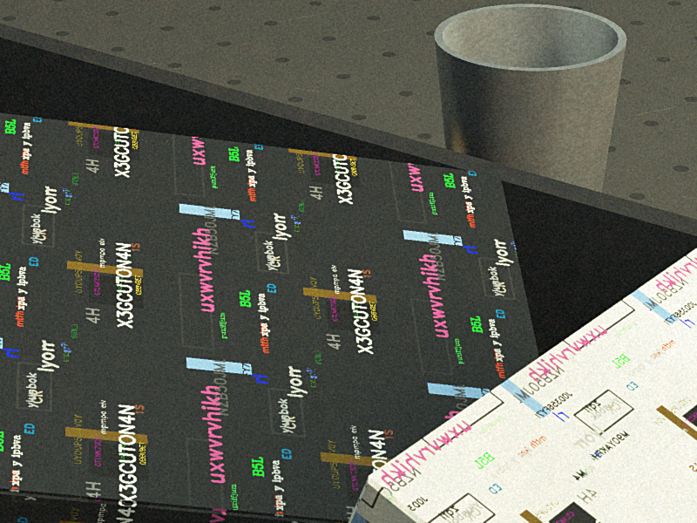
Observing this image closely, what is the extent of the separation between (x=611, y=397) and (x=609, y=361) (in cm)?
1.1

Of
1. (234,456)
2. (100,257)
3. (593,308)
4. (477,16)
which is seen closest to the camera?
(234,456)

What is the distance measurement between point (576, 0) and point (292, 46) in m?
0.153

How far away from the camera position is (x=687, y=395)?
503mm

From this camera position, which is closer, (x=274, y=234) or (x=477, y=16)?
(x=274, y=234)

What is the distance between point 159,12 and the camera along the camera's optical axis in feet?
3.912

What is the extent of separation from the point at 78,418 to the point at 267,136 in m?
0.256

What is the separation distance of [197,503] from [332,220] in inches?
5.24

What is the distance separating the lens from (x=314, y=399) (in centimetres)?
66.7

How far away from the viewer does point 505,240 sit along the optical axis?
0.742 m

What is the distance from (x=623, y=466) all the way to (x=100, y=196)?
0.275 metres

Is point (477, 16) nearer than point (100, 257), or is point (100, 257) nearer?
point (100, 257)

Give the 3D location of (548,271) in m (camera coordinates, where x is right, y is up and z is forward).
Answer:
(0.067, -0.003, 0.822)

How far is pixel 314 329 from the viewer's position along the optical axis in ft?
2.263

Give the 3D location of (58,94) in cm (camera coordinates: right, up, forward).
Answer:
(-11.1, 6.4, 93.8)

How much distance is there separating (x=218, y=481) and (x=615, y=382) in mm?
165

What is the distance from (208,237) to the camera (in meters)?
0.712

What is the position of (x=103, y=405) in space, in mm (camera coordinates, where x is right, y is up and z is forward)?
(-65, -38, 647)

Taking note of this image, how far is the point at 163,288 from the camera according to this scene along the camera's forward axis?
69.0cm

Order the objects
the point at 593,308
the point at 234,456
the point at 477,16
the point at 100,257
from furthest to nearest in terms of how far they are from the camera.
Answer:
the point at 477,16, the point at 593,308, the point at 100,257, the point at 234,456

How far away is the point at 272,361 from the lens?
2.216 feet

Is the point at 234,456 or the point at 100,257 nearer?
the point at 234,456

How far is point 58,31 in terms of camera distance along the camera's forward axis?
3.833 ft
